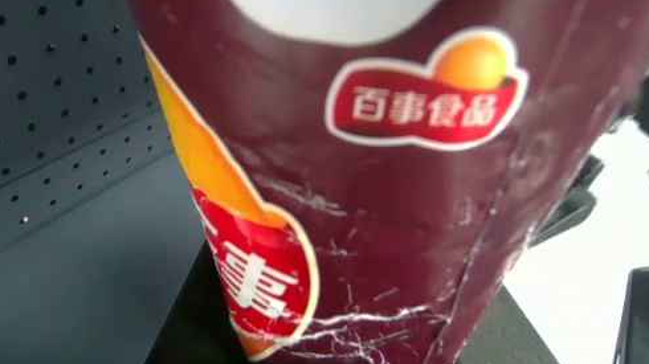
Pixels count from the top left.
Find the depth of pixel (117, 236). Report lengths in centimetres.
34.1 centimetres

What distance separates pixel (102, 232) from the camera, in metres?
0.340 metres

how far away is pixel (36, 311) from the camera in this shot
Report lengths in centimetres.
28.0 centimetres

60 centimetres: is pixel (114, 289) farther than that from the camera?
No

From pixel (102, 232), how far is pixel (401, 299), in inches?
13.5 inches

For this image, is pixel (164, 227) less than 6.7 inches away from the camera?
No

